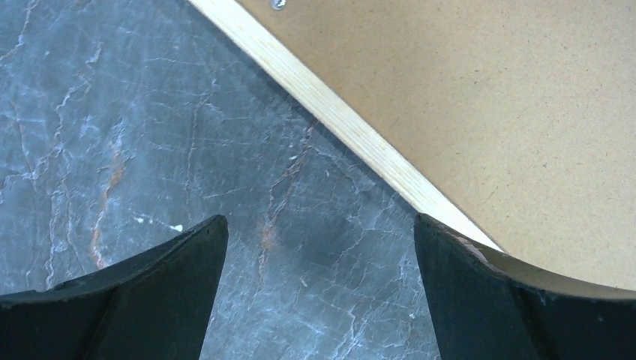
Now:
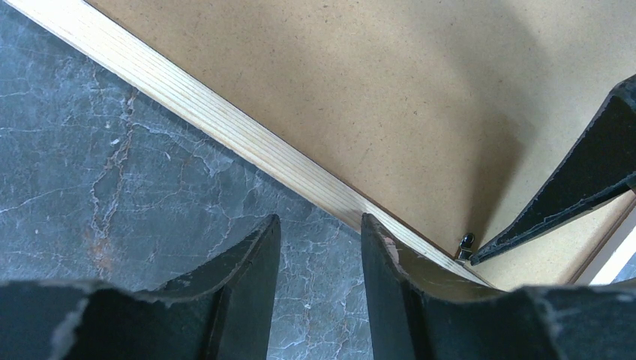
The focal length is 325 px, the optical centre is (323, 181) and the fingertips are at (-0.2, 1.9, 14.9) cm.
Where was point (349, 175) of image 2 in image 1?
[472, 211]
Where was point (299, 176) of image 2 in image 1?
[430, 205]
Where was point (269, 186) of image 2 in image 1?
[400, 209]
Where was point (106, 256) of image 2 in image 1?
[269, 240]
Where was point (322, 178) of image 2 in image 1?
[448, 210]
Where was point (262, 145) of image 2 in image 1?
[406, 177]
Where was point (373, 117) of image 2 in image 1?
[503, 165]
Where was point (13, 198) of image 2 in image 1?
[222, 188]
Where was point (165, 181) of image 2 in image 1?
[321, 192]
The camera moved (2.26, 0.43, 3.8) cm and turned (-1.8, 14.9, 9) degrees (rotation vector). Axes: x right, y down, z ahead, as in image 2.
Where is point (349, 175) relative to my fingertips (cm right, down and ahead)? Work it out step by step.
Match in image 1: (472, 211)
Lens distortion: small
Corrected for the turn = (472, 211) rotated by (1.8, -14.9, -9) degrees = (381, 183)
Shift in x = 381 - 349 = 32 px
Pixels from centre = 381 - 323 = 58 px
Depth = (focal length * move right - pixels from centre * move ahead) / shift = (325 * 2.26 - 58 * 3.8) / 32 = (734.5 - 220.4) / 32 = 514.1 / 32 = 16.1 cm
Right of the camera = (x - centre x) * depth / focal length = (349 - 323) * 16.1 / 325 = 1.3 cm
Down from the camera = (y - centre y) * depth / focal length = (175 - 181) * 16.1 / 325 = -0.3 cm
From the fingertips = (right, down, depth) - fingertips = (1.3, -0.3, 16.1) - (-0.2, 1.9, 14.9) = (1.5, -2.2, 1.2) cm
Would closing now pinch that exact spot? no
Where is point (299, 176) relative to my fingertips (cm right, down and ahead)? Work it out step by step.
Match in image 1: (430, 205)
Lens distortion: small
Corrected for the turn = (430, 205) rotated by (1.8, -14.9, -9) degrees = (344, 184)
Shift in x = 344 - 299 = 45 px
Pixels from centre = 344 - 323 = 21 px
Depth = (focal length * move right - pixels from centre * move ahead) / shift = (325 * 2.26 - 21 * 3.8) / 45 = (734.5 - 79.8) / 45 = 654.7 / 45 = 14.5 cm
Right of the camera = (x - centre x) * depth / focal length = (299 - 323) * 14.5 / 325 = -1.1 cm
Down from the camera = (y - centre y) * depth / focal length = (176 - 181) * 14.5 / 325 = -0.2 cm
From the fingertips = (right, down, depth) - fingertips = (-1.1, -0.2, 14.5) - (-0.2, 1.9, 14.9) = (-0.9, -2.1, -0.4) cm
Would closing now pinch that exact spot? maybe
